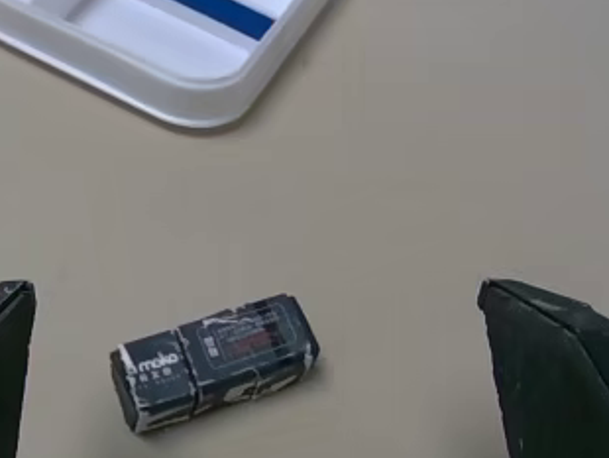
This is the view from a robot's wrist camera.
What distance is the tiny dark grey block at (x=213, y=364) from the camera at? 0.159 metres
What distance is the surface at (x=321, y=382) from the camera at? 0.175 metres
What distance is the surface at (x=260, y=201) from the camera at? 0.199 metres
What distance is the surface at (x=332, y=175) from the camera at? 0.208 metres
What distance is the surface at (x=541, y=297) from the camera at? 0.115 metres
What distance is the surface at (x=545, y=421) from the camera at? 0.105 metres
